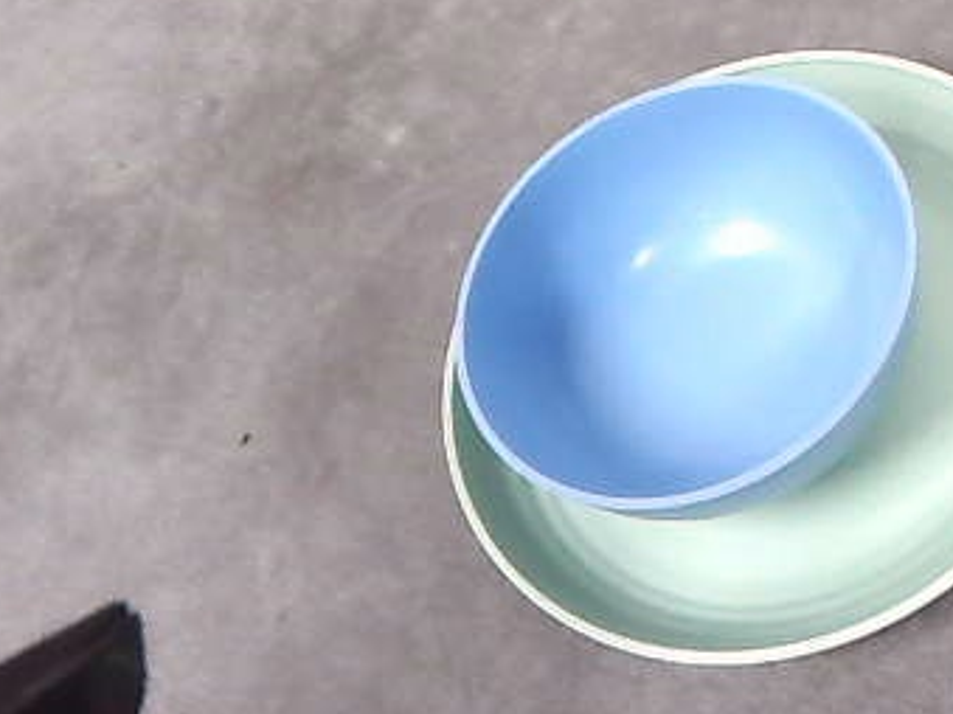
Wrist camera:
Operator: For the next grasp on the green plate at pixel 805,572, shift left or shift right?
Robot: right
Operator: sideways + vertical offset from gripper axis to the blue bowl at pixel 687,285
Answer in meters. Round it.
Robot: right by 0.03 meters, then down by 0.06 meters
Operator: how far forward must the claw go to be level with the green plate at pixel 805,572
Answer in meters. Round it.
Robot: 0.20 meters
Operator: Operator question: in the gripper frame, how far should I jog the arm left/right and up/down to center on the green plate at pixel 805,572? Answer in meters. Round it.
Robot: right by 0.06 meters, then down by 0.12 meters
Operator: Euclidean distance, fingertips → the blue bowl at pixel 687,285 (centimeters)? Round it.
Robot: 30 centimeters
